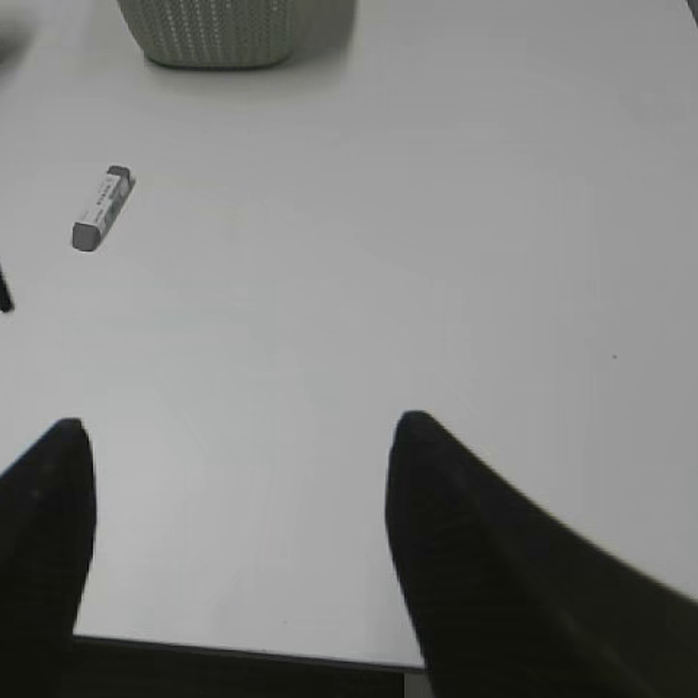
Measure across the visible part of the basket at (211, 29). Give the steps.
True span ≈ 11.8 cm
Opposite edges: (133, 35), (298, 35)
Span in the image = 298 - 133 = 165 px
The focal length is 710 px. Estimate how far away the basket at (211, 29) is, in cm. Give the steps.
Distance from the camera = focal length × true span / span in the image = 710 × 11.8 / 165 = 50.8 cm
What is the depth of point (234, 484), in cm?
34.6
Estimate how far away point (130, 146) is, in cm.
48.8
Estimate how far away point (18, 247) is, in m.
0.441
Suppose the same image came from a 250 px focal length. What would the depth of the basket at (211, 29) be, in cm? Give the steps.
Distance from the camera = focal length × true span / span in the image = 250 × 11.8 / 165 = 17.9 cm
